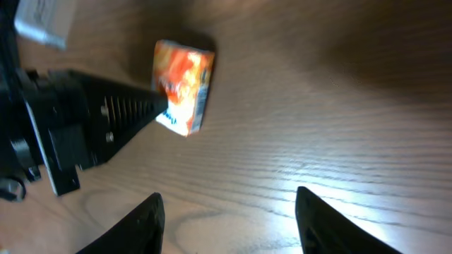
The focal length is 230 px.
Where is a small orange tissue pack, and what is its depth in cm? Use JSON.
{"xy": [182, 63], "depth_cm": 18.6}
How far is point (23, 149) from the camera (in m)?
0.13
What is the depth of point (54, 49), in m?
0.36
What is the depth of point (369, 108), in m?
0.15
